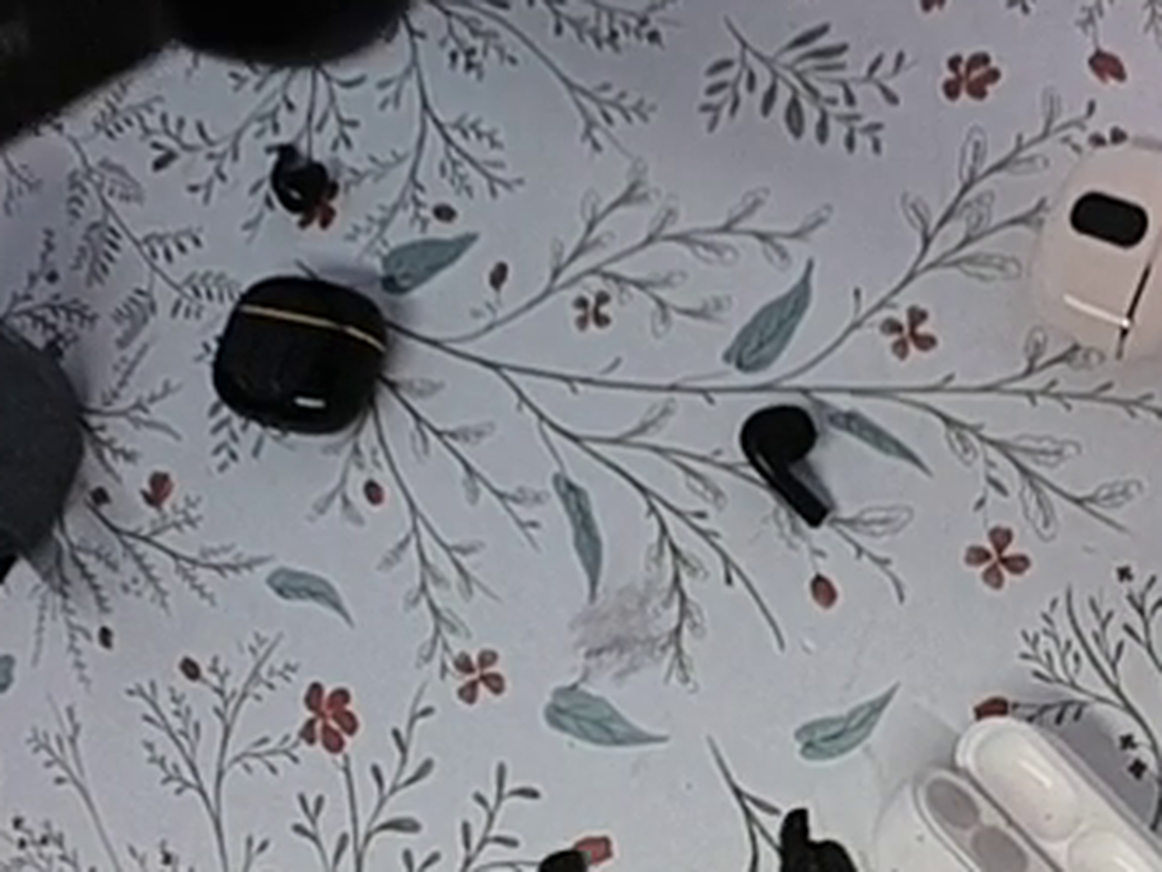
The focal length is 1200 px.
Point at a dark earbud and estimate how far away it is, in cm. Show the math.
Position in the image: (782, 432)
Edges: (775, 407), (789, 504)
Size in pixels = sqrt((789 - 775)^2 + (504 - 407)^2) = 98 px
Actual size ≈ 2.4 cm
Distance from the camera = focal length * actual size / size in pixels = 1200 * 2.4 / 98 = 29.4 cm
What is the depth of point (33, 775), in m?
0.312
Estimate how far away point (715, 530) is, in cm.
29.0
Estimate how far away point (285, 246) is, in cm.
37.1
